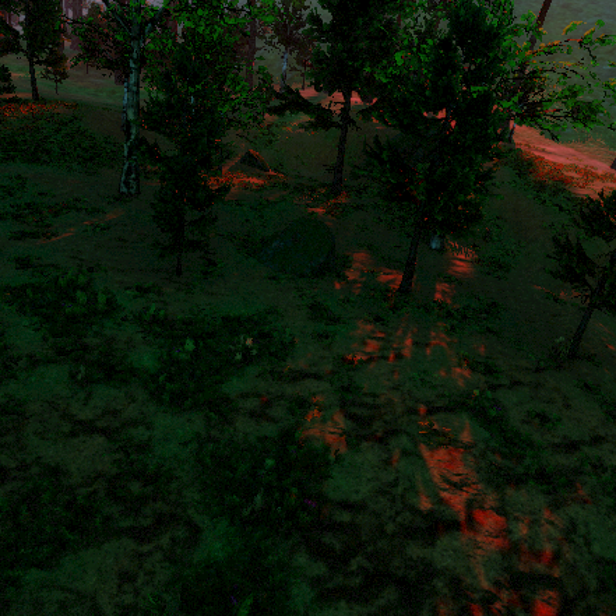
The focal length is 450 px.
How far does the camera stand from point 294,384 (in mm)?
9846

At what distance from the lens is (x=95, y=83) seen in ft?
157

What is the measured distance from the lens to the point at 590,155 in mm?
34091

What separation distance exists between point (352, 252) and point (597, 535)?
1288 centimetres

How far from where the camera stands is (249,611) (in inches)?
222

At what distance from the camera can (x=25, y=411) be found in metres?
8.21

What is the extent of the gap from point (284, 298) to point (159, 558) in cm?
828

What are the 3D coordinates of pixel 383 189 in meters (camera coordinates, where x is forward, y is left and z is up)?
(25.64, -4.55, 7.06)

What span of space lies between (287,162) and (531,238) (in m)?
18.7

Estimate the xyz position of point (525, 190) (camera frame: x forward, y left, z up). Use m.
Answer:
(23.08, -12.02, 6.46)

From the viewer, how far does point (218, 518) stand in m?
6.83

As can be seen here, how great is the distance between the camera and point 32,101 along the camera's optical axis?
3022cm

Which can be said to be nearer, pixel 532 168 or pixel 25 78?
pixel 532 168

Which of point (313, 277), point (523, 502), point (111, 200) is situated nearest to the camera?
point (523, 502)

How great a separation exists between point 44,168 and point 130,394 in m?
15.9

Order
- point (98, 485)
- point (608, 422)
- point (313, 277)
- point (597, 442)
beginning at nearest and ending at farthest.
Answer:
point (98, 485), point (597, 442), point (608, 422), point (313, 277)

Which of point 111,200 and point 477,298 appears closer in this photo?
point 477,298

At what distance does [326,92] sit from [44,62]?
26.0 m

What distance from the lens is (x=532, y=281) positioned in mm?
18671

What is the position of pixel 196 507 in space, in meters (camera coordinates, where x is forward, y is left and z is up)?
(6.91, 1.58, -2.88)

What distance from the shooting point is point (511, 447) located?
8.76m

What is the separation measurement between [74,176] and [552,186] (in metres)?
23.9

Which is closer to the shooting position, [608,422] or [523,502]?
[523,502]
